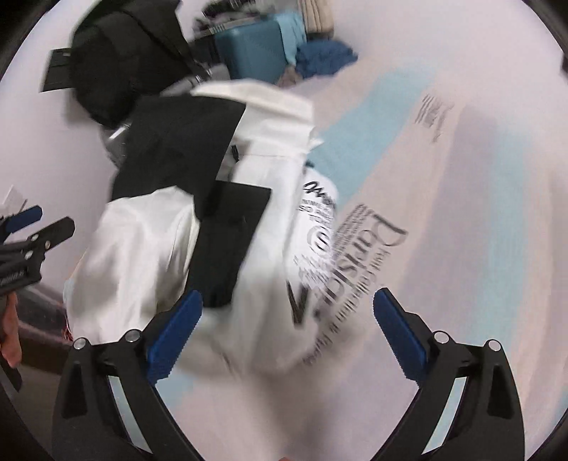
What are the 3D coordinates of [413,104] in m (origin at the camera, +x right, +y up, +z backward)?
(0.375, 0.380, -0.494)

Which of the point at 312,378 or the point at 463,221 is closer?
the point at 312,378

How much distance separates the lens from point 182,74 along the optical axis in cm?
43.0

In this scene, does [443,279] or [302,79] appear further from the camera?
[302,79]

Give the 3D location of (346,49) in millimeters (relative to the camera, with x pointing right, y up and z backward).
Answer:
(226, 699, -602)

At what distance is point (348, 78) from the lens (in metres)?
0.59

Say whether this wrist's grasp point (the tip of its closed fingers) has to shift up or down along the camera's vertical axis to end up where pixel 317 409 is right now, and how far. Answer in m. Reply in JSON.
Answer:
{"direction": "down", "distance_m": 0.182}

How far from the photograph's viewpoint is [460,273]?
0.27 m

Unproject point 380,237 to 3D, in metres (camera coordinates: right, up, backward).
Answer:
(0.147, -0.010, -0.325)

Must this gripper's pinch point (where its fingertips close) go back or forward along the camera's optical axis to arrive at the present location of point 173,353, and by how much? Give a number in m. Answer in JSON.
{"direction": "back", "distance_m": 0.058}

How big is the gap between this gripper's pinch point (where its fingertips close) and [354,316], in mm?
175

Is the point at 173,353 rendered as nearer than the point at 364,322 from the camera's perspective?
Yes

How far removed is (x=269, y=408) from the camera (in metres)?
0.21

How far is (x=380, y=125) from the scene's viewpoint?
46.9 centimetres

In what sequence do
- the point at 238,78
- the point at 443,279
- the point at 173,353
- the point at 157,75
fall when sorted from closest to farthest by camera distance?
the point at 173,353 → the point at 443,279 → the point at 157,75 → the point at 238,78

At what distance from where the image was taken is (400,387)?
0.20 metres

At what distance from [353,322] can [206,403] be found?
0.23 metres

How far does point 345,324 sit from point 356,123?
0.46 meters

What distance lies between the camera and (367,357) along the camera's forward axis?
0.23m

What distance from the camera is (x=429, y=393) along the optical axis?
0.04 metres

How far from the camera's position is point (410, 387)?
0.638 feet

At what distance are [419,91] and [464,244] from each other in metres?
0.55

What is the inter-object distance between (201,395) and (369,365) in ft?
0.75

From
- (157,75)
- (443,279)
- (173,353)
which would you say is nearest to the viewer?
(173,353)

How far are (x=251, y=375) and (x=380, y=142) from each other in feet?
1.66

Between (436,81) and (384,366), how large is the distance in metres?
0.91

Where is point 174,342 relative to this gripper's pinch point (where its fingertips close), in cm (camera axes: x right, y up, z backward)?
(-4.8, -1.0, 5.5)
